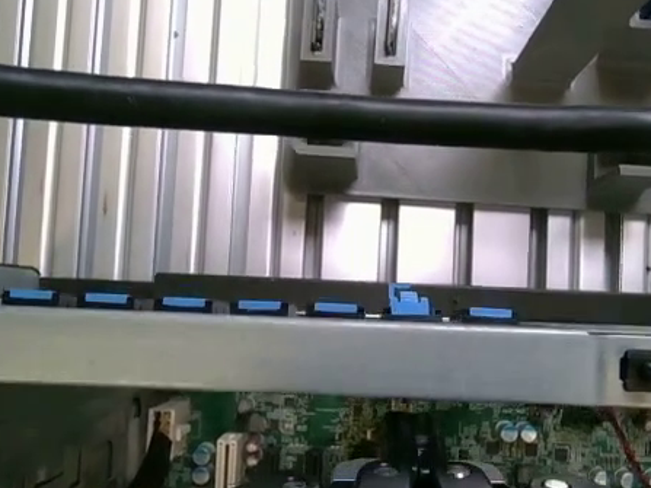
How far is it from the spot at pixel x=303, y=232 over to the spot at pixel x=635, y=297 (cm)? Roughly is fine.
17 cm

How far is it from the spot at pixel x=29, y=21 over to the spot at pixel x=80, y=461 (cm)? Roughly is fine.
24 cm

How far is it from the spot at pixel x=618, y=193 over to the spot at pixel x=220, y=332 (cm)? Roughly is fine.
24 cm

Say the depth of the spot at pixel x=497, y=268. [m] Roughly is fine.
0.30 m

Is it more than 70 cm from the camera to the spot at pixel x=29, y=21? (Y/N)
N

